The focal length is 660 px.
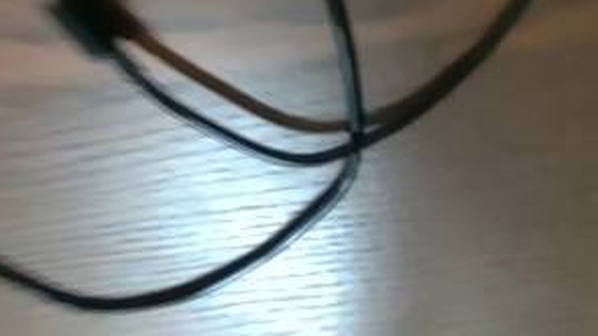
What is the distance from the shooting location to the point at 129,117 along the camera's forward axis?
0.228 meters

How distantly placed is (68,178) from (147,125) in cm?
3.7

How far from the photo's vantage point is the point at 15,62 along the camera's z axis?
0.223 m

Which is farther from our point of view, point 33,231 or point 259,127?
point 33,231

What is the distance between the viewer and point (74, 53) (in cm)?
22.0

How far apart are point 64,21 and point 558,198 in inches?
6.91

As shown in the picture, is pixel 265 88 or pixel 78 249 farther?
pixel 78 249

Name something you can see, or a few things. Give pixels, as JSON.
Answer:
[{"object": "black cable", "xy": [354, 139]}]

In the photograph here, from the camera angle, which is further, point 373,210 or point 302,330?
point 302,330

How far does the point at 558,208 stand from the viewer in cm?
23.2

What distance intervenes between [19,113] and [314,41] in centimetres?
10.2

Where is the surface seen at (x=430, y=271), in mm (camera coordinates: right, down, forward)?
(50, 40, 247)

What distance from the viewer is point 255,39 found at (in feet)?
0.702

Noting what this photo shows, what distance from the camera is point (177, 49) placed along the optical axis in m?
0.218

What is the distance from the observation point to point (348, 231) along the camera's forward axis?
24.2 cm

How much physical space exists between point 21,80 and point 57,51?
0.055 ft

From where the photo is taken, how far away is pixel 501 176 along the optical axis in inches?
8.99

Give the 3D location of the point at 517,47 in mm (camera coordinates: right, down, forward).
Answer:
(70, -38, 209)
